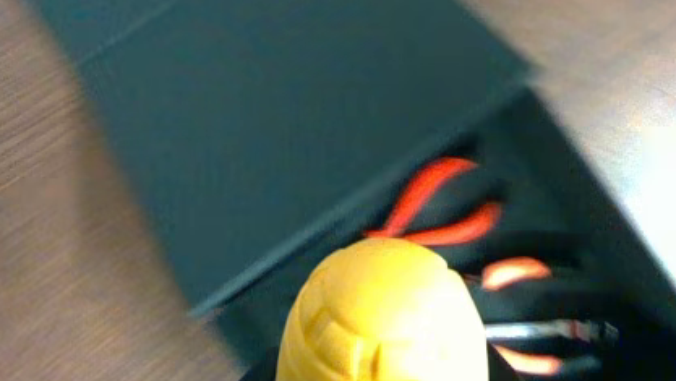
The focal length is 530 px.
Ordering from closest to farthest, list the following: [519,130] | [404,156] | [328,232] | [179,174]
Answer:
1. [404,156]
2. [179,174]
3. [519,130]
4. [328,232]

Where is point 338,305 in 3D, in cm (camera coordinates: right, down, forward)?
(0.0, 1.6, 7.3)

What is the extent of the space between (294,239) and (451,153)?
0.128 meters

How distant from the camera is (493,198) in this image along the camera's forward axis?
1.065ft

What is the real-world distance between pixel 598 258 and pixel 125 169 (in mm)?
277

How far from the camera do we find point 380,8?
286mm

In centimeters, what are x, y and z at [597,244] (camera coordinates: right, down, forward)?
(15.3, 3.1, 29.7)

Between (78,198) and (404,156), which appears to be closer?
(404,156)

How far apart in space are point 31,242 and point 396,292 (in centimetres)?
32.0

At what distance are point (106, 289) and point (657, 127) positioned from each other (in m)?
0.362

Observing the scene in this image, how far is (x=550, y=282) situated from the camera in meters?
0.319

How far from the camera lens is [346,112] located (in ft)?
0.869

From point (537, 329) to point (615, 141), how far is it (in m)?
0.132

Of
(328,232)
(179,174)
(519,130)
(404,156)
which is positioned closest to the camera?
(404,156)

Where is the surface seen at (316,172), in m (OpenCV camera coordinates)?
(-0.009, -0.009, 0.256)

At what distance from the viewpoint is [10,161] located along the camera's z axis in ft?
1.088

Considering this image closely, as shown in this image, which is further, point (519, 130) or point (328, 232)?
point (328, 232)

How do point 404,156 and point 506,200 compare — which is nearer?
point 404,156

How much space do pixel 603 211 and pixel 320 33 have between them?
17.9 centimetres

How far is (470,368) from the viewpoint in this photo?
0.241ft

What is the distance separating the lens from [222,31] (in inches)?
12.23

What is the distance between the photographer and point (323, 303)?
75 mm

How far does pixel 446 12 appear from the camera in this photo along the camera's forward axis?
0.893 ft
